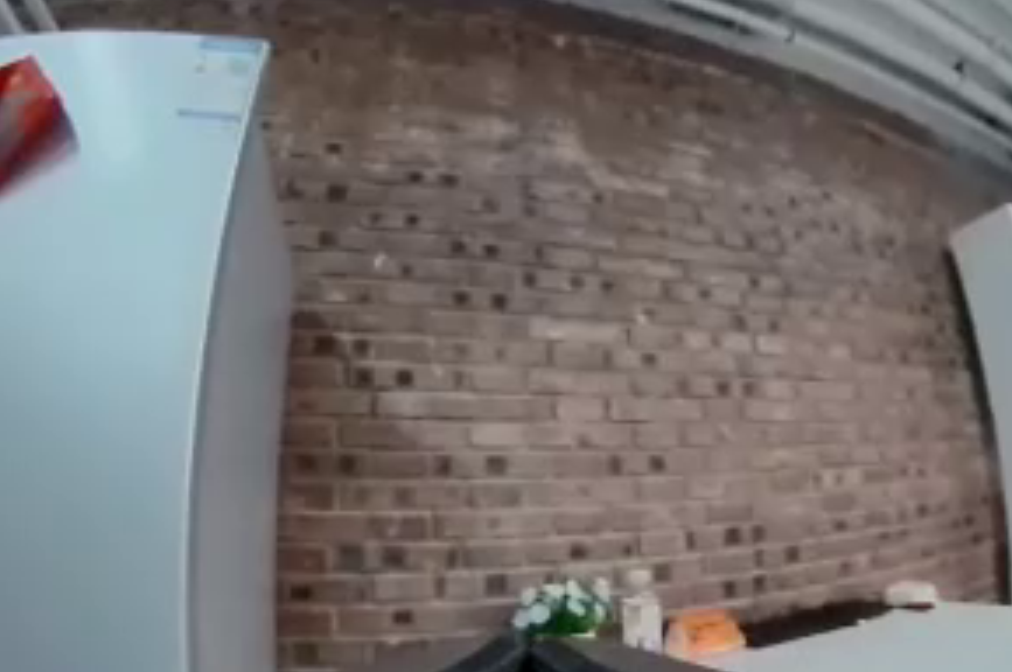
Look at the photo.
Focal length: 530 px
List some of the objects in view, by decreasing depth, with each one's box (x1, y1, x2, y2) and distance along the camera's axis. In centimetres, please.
- orange object: [665, 609, 746, 658]; 96.7 cm
- white bottle: [620, 567, 662, 651]; 94.5 cm
- white flower plant: [511, 578, 616, 637]; 90.2 cm

